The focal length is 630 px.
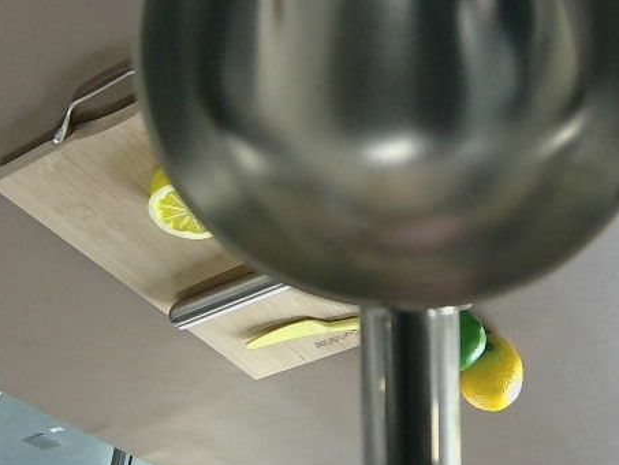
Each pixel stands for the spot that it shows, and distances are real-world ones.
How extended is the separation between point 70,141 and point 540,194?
0.374 metres

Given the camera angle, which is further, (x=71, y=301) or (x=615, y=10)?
(x=71, y=301)

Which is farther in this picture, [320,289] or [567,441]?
[567,441]

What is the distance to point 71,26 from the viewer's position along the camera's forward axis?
1.234 feet

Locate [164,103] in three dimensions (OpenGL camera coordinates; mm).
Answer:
(-25, 22, -108)

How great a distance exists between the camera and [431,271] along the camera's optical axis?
0.100m

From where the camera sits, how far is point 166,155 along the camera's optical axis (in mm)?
110

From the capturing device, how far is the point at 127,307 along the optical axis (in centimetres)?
58.6

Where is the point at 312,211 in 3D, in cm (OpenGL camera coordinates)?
(0.0, 0.4, -10.4)

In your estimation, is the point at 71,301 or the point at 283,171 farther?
the point at 71,301

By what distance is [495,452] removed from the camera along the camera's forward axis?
844 millimetres

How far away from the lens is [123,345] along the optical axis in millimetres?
630

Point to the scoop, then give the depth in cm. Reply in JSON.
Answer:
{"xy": [399, 73], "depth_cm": 9.9}

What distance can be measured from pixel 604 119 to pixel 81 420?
73.7 cm

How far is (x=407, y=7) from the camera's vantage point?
0.329 ft

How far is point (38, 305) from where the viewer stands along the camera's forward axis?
581 millimetres

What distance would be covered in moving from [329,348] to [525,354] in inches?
8.46

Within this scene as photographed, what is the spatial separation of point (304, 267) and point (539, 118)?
0.047 metres
